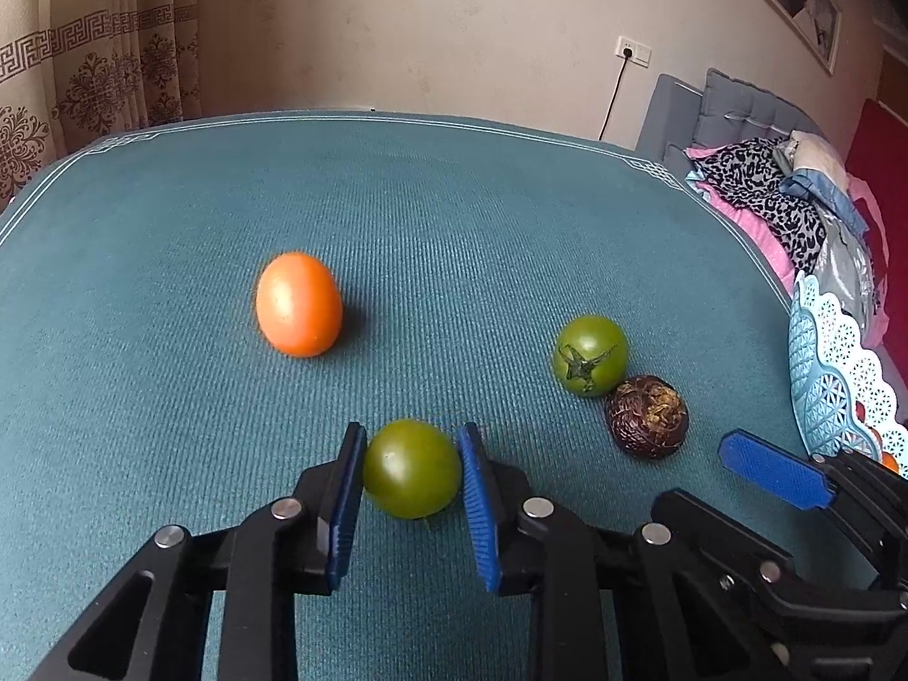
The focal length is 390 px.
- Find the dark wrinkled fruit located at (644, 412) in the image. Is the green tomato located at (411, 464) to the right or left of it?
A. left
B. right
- A
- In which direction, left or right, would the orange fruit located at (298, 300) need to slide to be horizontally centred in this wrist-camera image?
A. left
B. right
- B
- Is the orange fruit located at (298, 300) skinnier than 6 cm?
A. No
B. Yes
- B
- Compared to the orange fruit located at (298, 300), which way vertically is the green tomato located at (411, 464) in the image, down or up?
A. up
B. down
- B
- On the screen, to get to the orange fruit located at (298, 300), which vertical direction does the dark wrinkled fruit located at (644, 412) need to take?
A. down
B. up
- B
